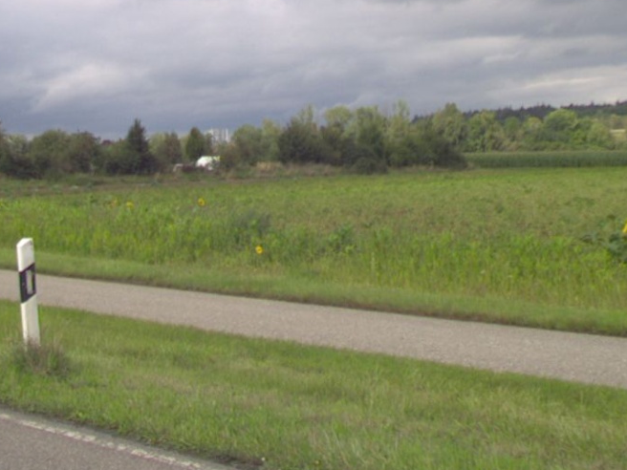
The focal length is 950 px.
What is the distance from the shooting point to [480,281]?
43.7 ft

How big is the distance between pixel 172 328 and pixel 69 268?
6.36m

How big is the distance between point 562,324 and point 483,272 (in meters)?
2.92

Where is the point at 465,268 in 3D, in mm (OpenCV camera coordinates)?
(2067, 443, 13683)

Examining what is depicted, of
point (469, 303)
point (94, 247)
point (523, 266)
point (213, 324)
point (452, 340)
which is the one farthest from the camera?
point (94, 247)

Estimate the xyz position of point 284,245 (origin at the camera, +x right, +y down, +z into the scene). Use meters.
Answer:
(-0.58, 0.20, 17.86)

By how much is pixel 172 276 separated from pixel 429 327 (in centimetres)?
607

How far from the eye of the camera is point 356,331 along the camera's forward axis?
10.7 metres

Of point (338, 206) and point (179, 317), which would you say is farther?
point (338, 206)

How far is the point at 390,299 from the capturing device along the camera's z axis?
41.5 ft

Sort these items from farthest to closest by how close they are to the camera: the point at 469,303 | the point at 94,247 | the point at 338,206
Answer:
1. the point at 338,206
2. the point at 94,247
3. the point at 469,303

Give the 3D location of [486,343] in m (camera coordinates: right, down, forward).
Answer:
(1.72, 1.05, 10.04)

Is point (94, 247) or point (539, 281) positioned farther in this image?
point (94, 247)

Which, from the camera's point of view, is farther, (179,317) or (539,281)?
(539,281)

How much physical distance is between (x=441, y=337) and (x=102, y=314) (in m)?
4.45

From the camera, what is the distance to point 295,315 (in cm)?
1208

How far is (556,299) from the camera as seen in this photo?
12.4 meters

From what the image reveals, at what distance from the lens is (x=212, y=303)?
13418mm

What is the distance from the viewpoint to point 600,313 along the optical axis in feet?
38.0

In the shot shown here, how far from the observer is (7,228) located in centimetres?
1994

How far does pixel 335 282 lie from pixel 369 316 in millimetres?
2197

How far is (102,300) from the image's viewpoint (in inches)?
543

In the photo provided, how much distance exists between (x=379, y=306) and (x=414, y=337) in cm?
192
